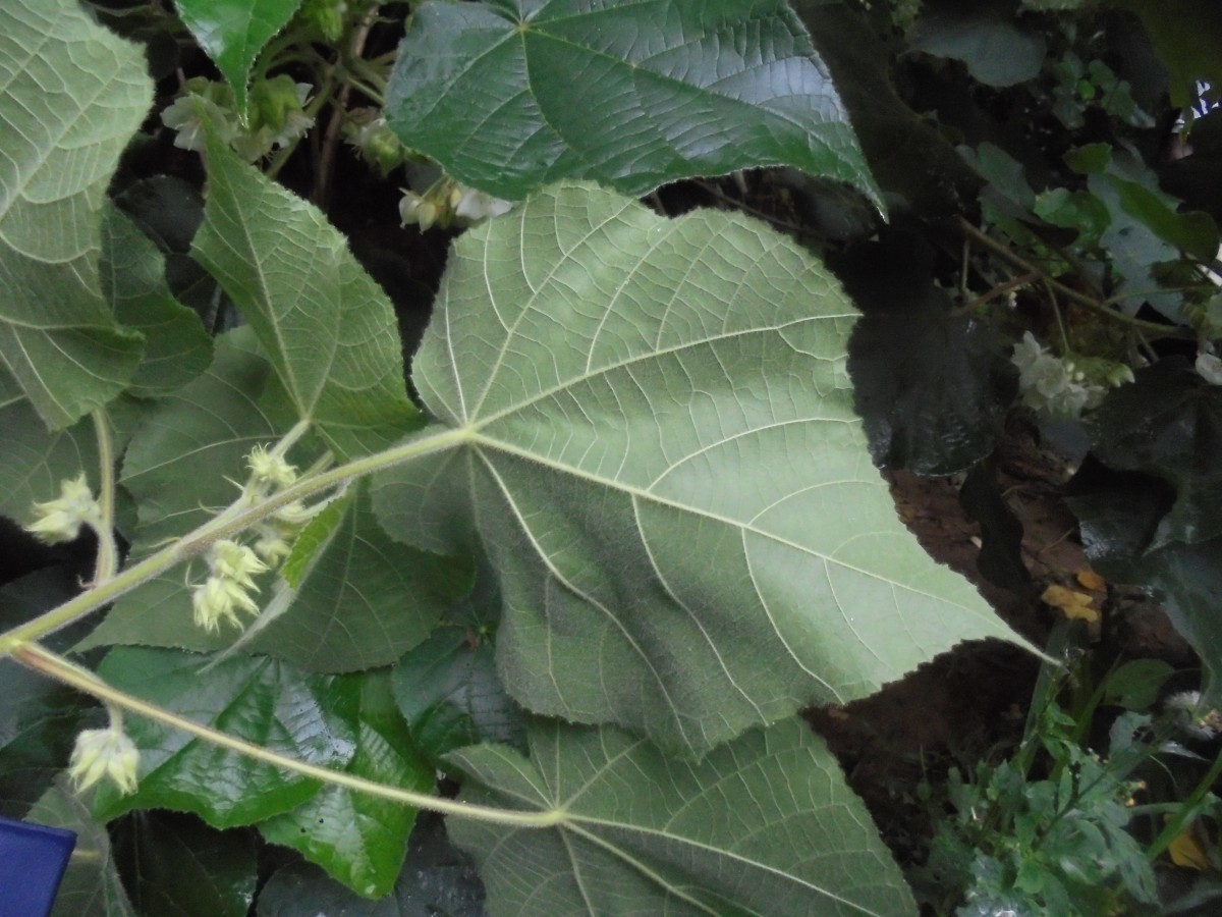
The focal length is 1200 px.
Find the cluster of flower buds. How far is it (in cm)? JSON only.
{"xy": [258, 124], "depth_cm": 41.2}
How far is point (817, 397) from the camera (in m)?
0.32
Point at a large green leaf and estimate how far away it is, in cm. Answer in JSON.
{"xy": [667, 473], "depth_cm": 32.9}
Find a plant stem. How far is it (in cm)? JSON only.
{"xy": [267, 756], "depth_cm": 34.7}
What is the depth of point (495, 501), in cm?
34.8
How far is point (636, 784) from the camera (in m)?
0.39
